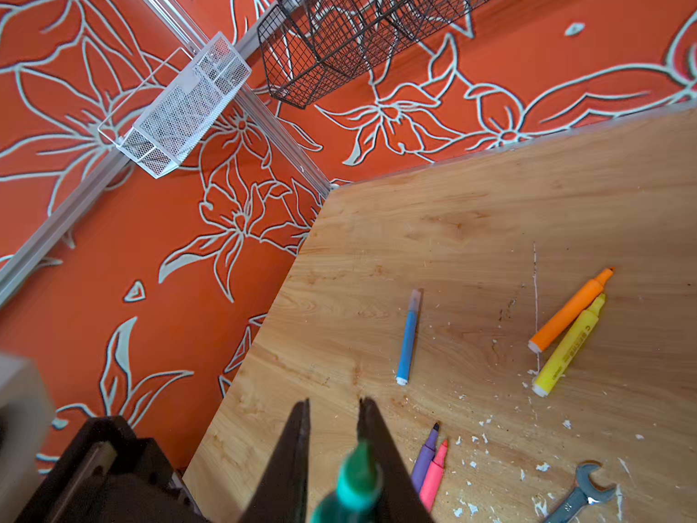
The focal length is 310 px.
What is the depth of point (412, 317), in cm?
46.3
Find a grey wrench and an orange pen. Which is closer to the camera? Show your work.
Grey wrench: pixel (587, 495), depth ≈ 25.9 cm
Orange pen: pixel (547, 333), depth ≈ 33.8 cm
Comparison: 25.9 < 33.8
Closer: grey wrench
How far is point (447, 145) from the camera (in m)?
0.639
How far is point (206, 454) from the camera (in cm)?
59.4
